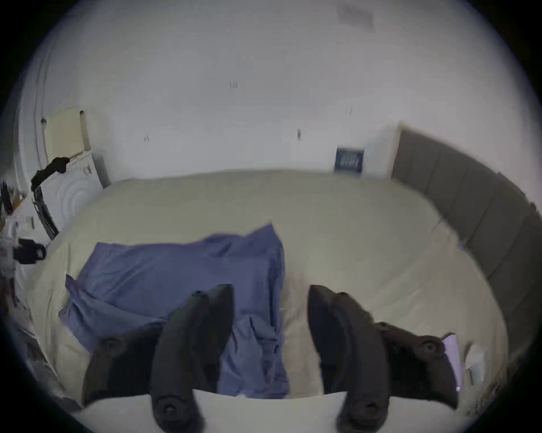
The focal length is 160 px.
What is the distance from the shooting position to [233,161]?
2.925ft

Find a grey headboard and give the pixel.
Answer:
(474, 205)

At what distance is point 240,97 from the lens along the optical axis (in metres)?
0.695

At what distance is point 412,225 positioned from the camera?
1.475 ft

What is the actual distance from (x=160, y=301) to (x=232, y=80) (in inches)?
38.05

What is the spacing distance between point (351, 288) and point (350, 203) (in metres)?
0.402

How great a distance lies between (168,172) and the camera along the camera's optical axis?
0.930 meters

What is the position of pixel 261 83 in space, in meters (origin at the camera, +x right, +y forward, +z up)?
(-0.052, 0.652, 0.680)

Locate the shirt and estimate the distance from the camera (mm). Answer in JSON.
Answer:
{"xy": [175, 273], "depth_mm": 321}

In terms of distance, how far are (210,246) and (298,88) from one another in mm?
833

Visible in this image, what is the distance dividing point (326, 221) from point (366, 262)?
189 millimetres

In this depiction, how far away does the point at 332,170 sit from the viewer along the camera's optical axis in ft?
2.935

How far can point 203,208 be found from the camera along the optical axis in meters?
0.581

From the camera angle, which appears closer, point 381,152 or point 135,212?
point 135,212

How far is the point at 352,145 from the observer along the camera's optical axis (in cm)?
80.4

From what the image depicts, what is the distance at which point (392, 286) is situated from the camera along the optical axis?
28.9 cm

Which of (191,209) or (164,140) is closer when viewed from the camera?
(191,209)

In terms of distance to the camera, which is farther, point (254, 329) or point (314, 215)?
point (314, 215)

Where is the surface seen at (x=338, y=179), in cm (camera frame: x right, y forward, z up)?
(37.1, 83.0, 20.5)
